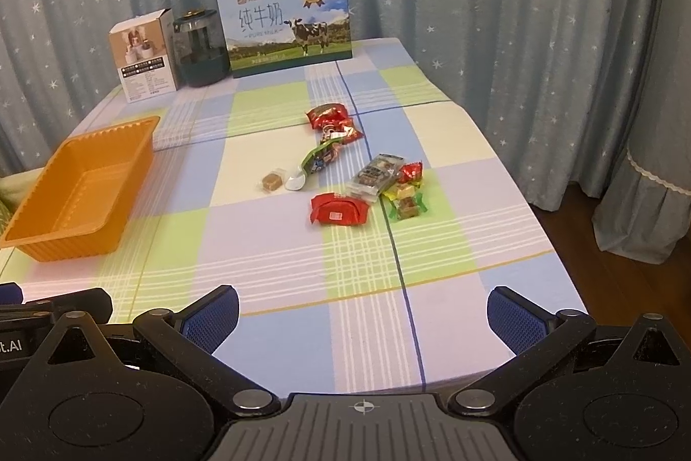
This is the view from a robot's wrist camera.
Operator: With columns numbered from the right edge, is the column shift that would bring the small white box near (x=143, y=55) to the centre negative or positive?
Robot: negative
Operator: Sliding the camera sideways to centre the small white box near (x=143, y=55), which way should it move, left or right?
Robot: left
